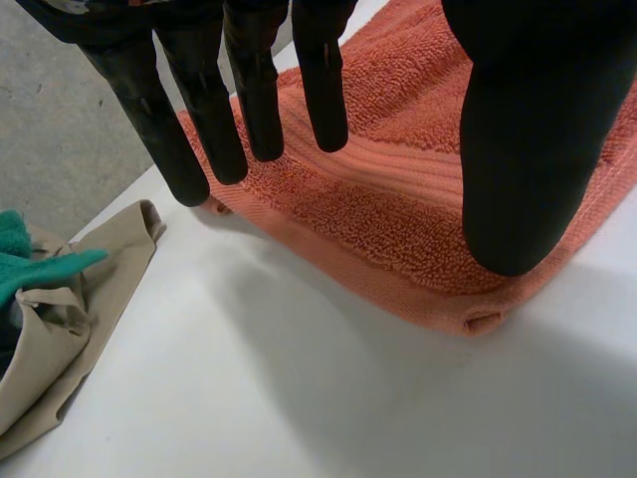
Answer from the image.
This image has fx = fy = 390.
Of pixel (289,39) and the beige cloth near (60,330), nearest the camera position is the beige cloth near (60,330).
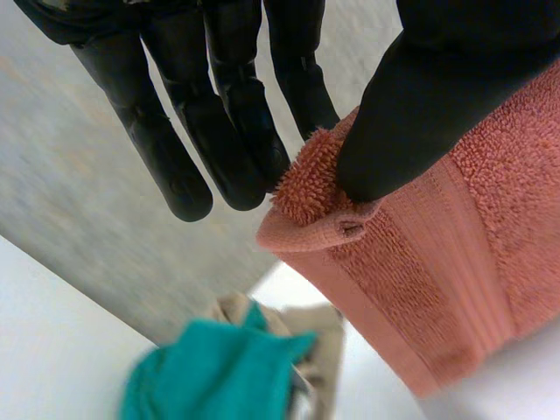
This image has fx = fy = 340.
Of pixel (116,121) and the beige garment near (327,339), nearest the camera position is the beige garment near (327,339).
